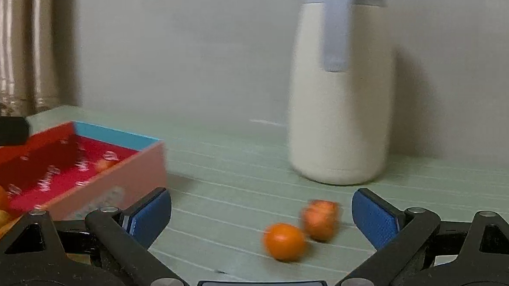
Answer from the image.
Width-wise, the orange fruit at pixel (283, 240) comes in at 3.4 cm.
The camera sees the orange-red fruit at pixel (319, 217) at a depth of 26.5 cm.
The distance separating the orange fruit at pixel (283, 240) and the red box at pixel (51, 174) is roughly 31.8 cm.
